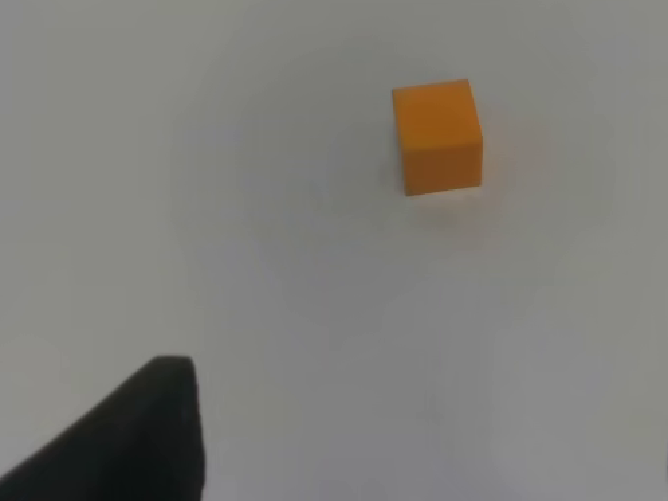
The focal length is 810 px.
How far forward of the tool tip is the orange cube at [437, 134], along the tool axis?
about 25.1 centimeters
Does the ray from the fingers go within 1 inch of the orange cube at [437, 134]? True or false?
false
